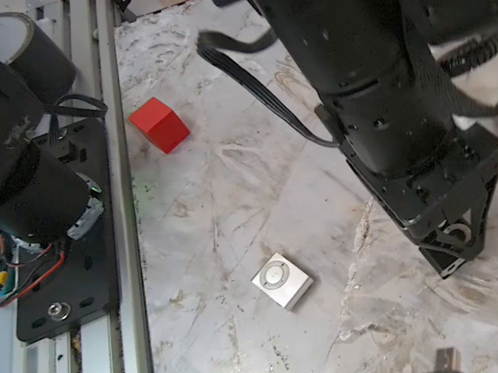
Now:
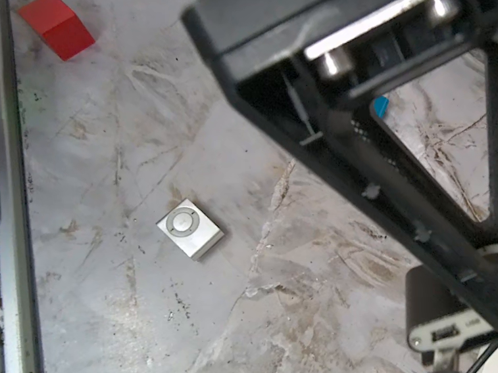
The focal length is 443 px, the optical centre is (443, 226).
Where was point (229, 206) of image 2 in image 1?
[316, 254]
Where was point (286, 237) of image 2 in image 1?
[372, 275]
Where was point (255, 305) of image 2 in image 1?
[350, 348]
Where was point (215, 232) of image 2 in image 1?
[304, 279]
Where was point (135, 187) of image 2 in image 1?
[230, 251]
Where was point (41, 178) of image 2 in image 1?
[153, 258]
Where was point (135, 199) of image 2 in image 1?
[232, 262]
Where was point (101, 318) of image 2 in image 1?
out of view
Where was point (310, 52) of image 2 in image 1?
moved
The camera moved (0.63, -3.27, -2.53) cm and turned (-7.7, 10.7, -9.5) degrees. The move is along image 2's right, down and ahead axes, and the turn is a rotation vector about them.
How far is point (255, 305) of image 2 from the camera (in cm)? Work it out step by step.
Same point in image 1: (350, 348)
Lens distortion: small, but non-square pixels can throw off triangulation
Depth by eye ≈ 33.6 cm
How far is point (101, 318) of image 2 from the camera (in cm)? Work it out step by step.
Same point in image 1: out of view, so can't triangulate
Depth by eye ≈ 31.5 cm
